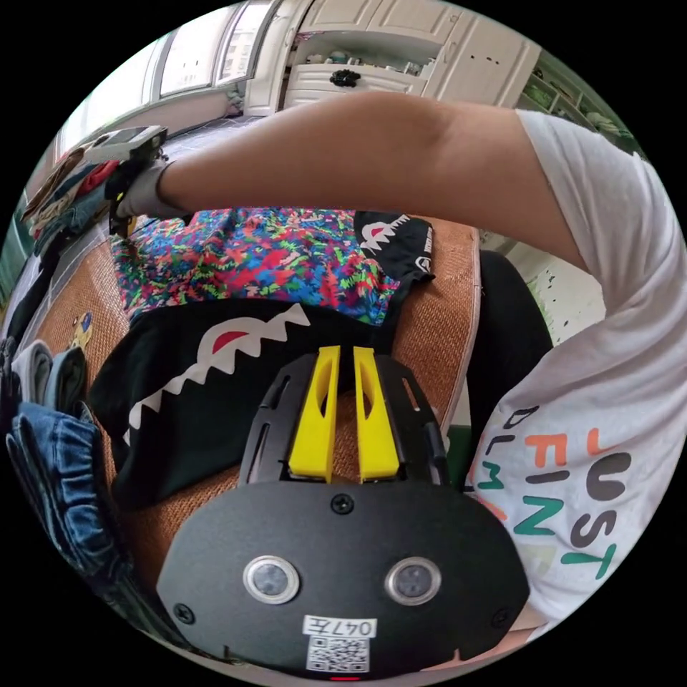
[INFO] pixel (182, 299) vs pixel (311, 507) nearer camera: Pixel (311, 507)
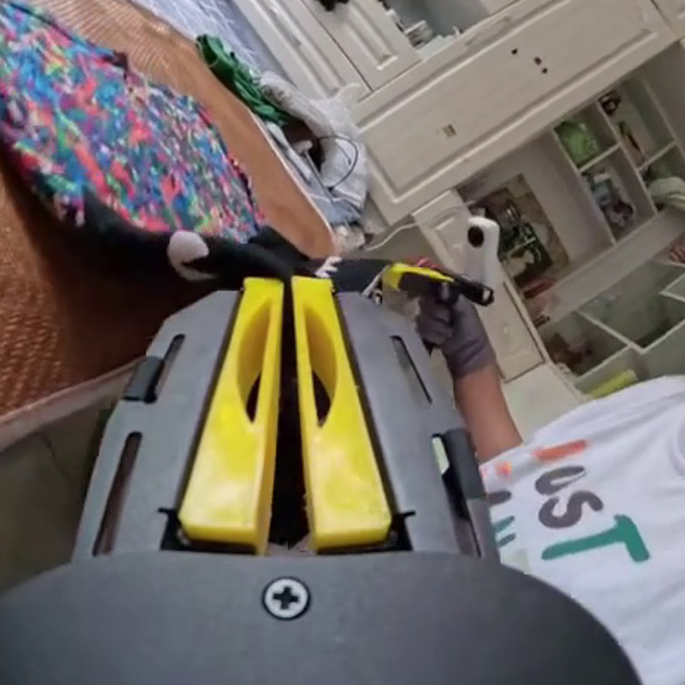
[INFO] pixel (610, 294) vs pixel (539, 73) nearer camera: Pixel (539, 73)
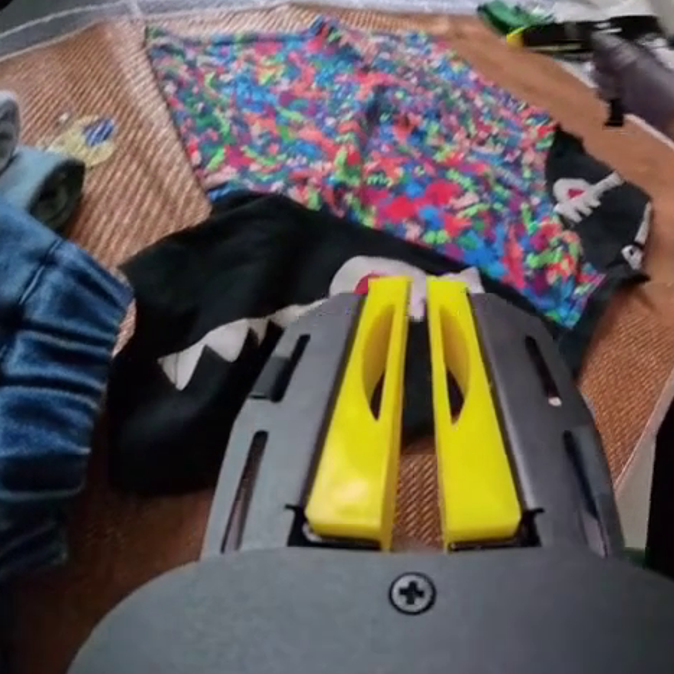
[INFO] pixel (204, 166) vs pixel (172, 285) nearer camera: Pixel (172, 285)
